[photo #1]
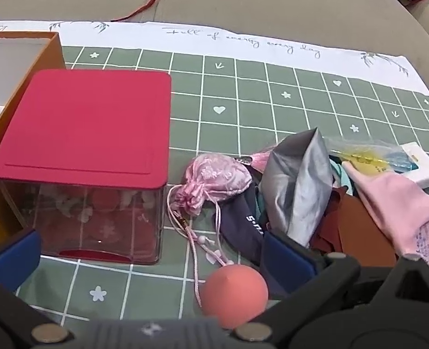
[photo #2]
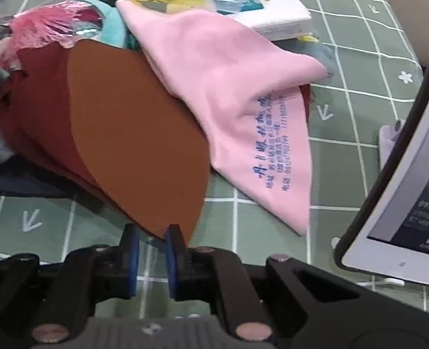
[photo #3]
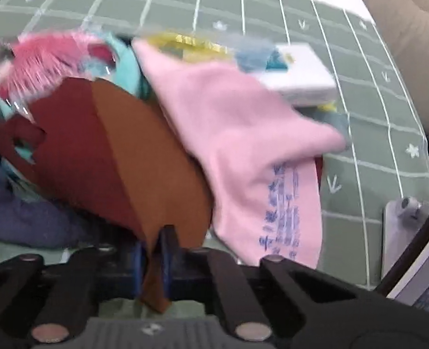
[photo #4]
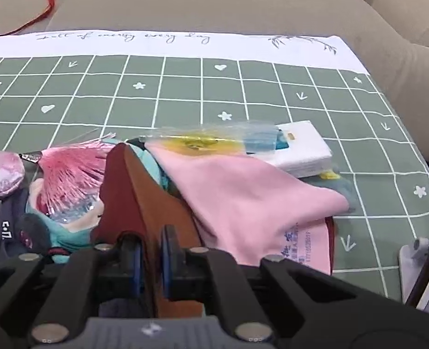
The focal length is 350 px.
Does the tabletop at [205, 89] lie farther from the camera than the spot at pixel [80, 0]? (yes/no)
No
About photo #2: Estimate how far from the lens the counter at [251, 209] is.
Approx. 202 mm
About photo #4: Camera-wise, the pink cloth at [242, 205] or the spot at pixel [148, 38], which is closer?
The pink cloth at [242, 205]
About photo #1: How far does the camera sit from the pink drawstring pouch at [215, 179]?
Approx. 313 mm
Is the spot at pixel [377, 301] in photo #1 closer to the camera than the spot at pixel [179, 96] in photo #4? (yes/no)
Yes
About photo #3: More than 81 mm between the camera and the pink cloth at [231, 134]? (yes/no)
Yes
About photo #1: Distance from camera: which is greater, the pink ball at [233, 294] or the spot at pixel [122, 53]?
The spot at pixel [122, 53]
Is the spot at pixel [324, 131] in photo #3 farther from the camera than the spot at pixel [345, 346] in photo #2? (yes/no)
Yes
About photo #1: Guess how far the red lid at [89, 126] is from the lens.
Approx. 222 mm
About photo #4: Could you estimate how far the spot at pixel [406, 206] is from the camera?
Approx. 277 mm
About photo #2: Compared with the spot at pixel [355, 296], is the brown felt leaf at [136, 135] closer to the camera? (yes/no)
No
